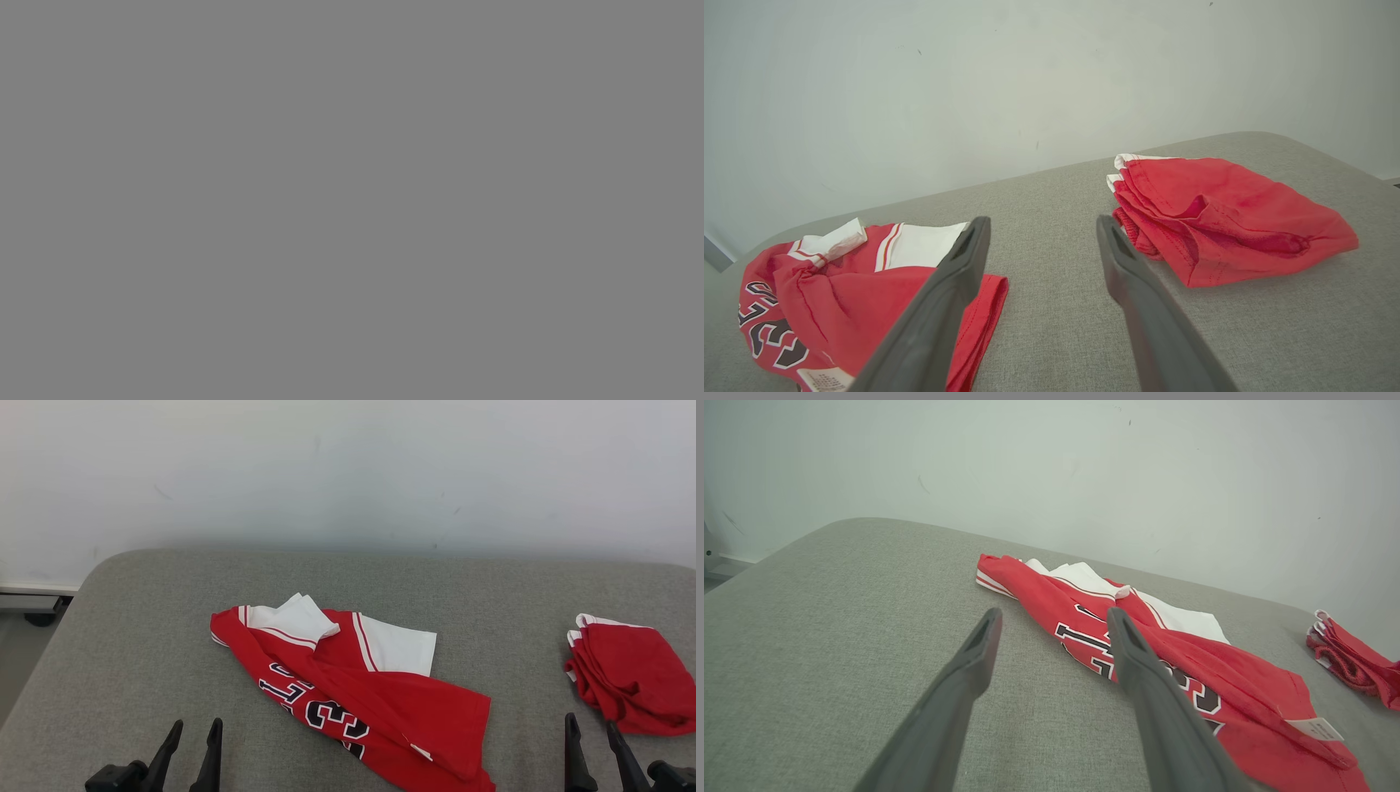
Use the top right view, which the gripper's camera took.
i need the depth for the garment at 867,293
Maybe 9.5 inches.
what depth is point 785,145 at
About 24.4 inches.
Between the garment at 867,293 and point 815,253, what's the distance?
~5.7 inches
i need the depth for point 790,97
The camera is 22.2 inches from point 790,97.
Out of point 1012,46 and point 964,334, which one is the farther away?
Point 1012,46 is deeper.
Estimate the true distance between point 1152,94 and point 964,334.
Looks like 21.9 inches.
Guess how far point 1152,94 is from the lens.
Point 1152,94 sits about 22.1 inches away.
